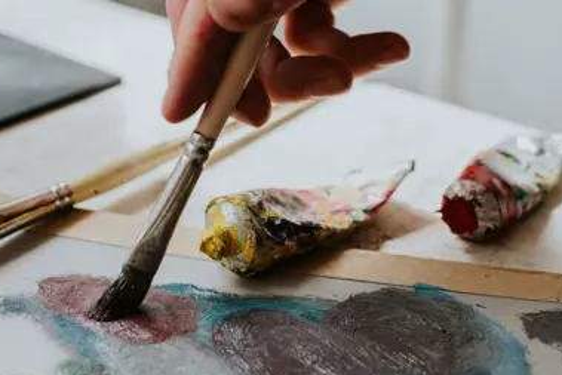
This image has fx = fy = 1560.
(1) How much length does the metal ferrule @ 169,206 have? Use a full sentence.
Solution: Along its longest axis, the metal ferrule @ 169,206 measures 5.6 cm.
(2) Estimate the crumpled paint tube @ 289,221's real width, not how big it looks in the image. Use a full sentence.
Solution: For the crumpled paint tube @ 289,221, the width is 2.6 cm.
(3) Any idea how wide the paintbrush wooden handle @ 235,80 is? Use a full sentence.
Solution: From the image, the width of the paintbrush wooden handle @ 235,80 is estimated at 0.9 cm.
